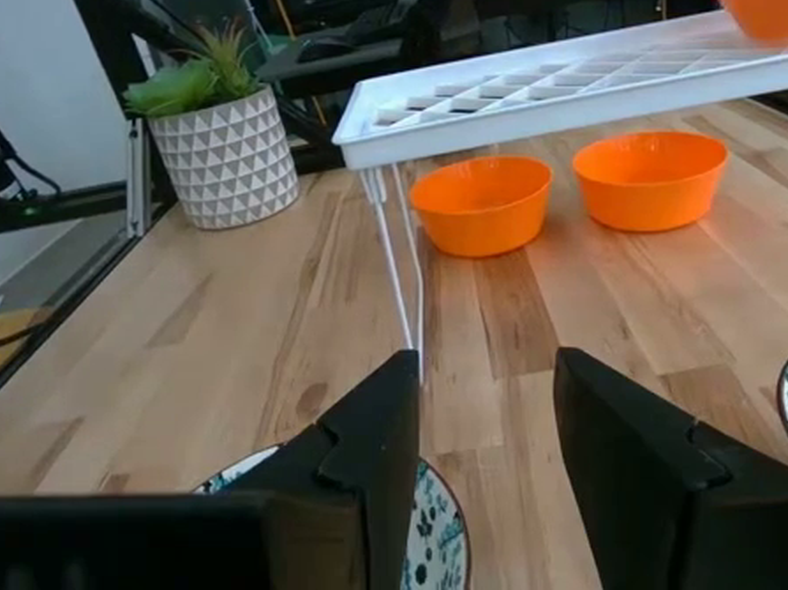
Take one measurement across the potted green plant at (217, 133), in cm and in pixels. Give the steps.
Actual size ≈ 17.9 cm
Opposite edges: (182, 63), (260, 219)
Apparent size = sqrt((260 - 182)^2 + (219 - 63)^2) = 174 px
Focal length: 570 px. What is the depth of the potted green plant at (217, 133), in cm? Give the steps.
Distance from the camera = focal length * actual size / apparent size = 570 * 17.9 / 174 = 58.6 cm
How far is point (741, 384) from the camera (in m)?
0.29
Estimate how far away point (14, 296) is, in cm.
260.1
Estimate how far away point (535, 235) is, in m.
0.47
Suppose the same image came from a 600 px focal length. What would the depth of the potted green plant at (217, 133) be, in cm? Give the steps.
Distance from the camera = focal length * actual size / apparent size = 600 * 17.9 / 174 = 61.7 cm
